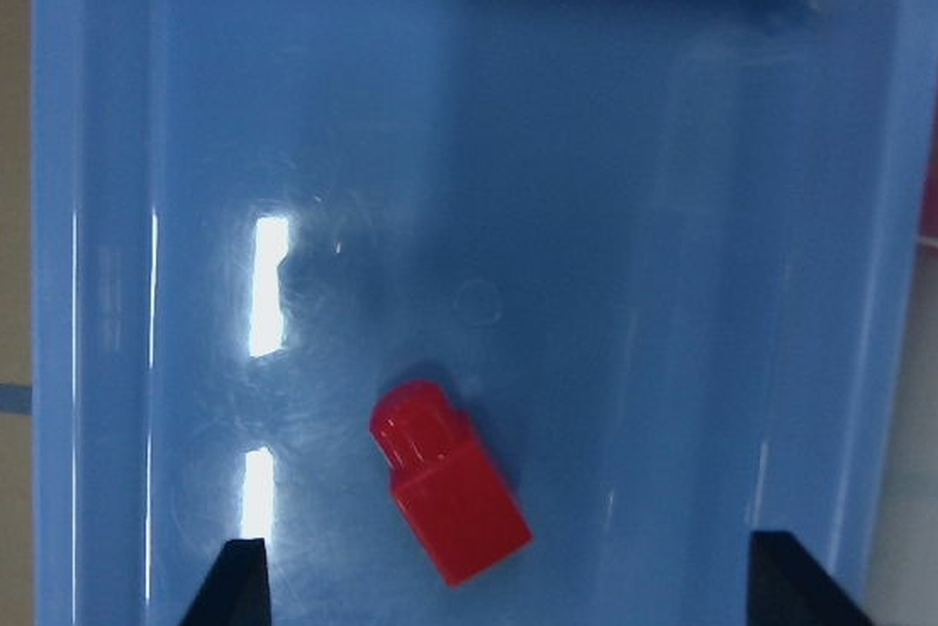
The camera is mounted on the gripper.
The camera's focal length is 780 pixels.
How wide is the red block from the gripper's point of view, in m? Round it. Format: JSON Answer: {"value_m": 0.03}
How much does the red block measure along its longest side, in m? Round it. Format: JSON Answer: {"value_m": 0.06}
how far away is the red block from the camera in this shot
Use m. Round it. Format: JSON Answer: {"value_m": 0.24}
